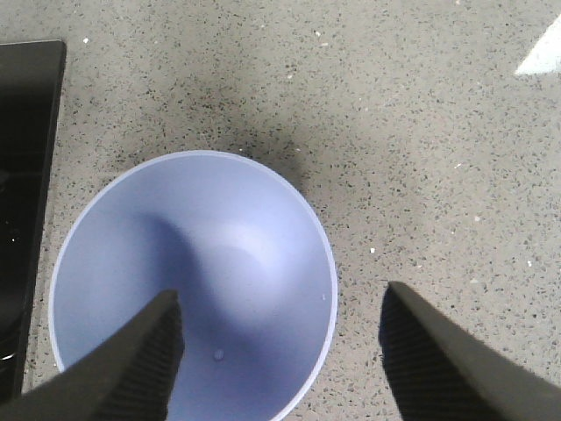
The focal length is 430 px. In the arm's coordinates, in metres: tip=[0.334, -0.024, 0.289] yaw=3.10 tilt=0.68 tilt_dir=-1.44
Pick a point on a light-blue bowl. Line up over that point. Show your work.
Light-blue bowl: pixel (209, 225)
Spot straight below the gripper: (315, 326)
Gap right in the image ~ -0.073 m
Gap up in the image ~ 0.069 m
Image right, in the arm's axes = (cos(yaw), sin(yaw)) = (cos(3.10), sin(3.10)) = (-0.999, 0.042)
Image up, in the arm's axes = (-sin(yaw), cos(yaw)) = (-0.042, -0.999)
Move = gap right * image right + gap up * image up = -0.073 * (-0.999, 0.042) + 0.069 * (-0.042, -0.999) = (0.070, -0.072) m
Goal = tip + move = (0.334, -0.024) + (0.070, -0.072) = (0.404, -0.096) m
Distance to move = sqrt(0.070**2 + (-0.072)**2) = 0.100 m
Lined up before the move (within 0.02 m)? 0.100 >= 0.02, so no
